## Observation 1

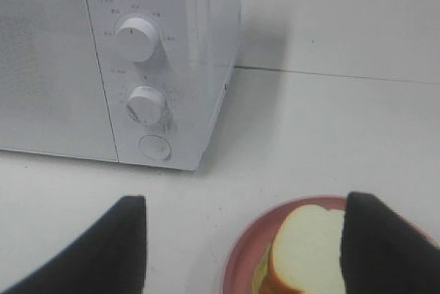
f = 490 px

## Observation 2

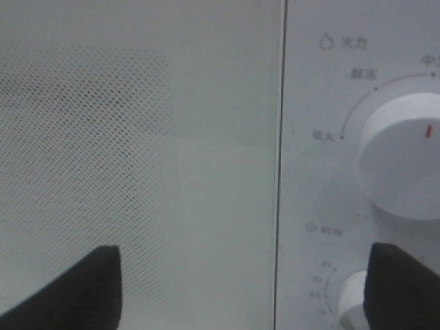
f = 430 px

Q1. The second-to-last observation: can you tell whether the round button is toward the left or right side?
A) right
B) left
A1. B) left

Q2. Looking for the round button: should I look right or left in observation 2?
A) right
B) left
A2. A) right

